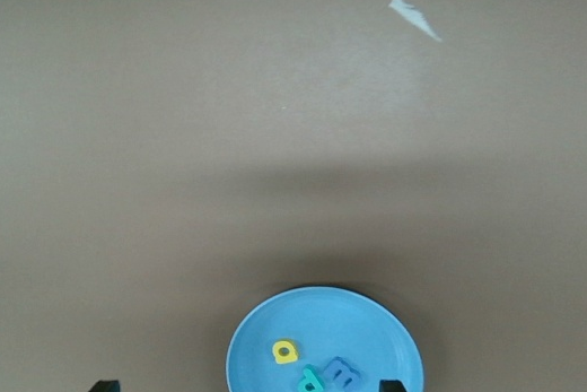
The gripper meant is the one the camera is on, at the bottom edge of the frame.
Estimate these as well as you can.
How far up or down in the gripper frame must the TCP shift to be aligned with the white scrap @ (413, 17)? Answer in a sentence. In the wrist camera image, the vertical offset of the white scrap @ (413, 17) from the gripper's pointing line is 221 mm up.
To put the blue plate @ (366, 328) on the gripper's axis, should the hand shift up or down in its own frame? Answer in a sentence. In the gripper's frame, pointing straight at the blue plate @ (366, 328) requires the gripper to move down.
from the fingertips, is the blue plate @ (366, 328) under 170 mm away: No.
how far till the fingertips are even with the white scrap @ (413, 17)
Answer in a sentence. Looking down the gripper's axis, the fingertips are behind the white scrap @ (413, 17) by 230 mm.
